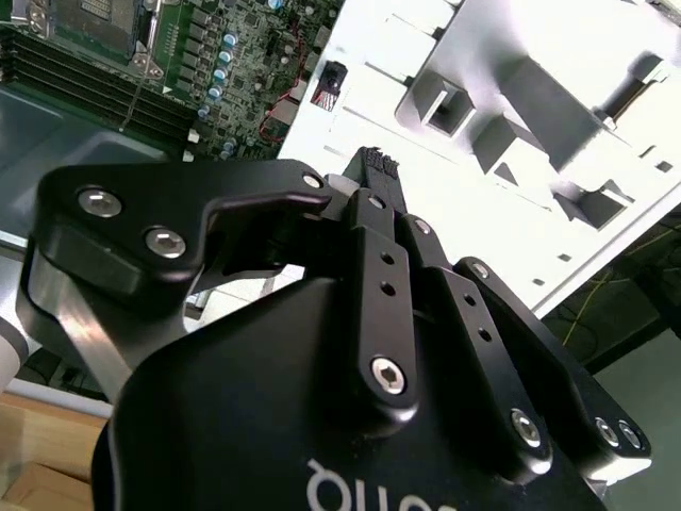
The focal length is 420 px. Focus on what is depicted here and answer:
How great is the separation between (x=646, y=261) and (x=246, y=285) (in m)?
1.640

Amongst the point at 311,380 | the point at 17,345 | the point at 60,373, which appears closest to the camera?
the point at 311,380

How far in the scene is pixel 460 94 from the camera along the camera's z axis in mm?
320

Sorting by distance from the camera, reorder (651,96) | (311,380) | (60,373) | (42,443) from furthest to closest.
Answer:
(60,373), (42,443), (651,96), (311,380)

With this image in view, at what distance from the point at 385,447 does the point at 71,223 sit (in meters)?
0.063

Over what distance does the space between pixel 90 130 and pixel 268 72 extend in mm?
154

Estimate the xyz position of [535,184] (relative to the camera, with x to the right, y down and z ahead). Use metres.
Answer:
(0.181, -0.063, 0.384)

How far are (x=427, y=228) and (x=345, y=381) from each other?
80 millimetres

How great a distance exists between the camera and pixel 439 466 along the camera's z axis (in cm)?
7.0

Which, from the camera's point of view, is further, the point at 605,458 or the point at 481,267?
the point at 481,267

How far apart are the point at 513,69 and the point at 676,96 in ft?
0.404

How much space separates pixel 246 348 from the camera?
70 mm

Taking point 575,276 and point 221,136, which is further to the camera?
point 575,276

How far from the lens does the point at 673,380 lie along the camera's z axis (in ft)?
5.069

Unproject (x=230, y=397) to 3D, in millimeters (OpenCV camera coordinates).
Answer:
(-16, 21, 62)

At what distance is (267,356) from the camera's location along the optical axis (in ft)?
0.233

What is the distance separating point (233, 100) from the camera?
1.075 ft

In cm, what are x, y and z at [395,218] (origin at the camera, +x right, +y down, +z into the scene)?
(1.9, -1.2, 13.9)

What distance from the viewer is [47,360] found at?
5.965ft

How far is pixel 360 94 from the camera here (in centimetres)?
34.0

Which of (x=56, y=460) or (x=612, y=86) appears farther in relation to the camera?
(x=56, y=460)

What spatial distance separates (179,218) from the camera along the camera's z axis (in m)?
0.081

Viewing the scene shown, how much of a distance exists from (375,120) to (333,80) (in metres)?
0.192
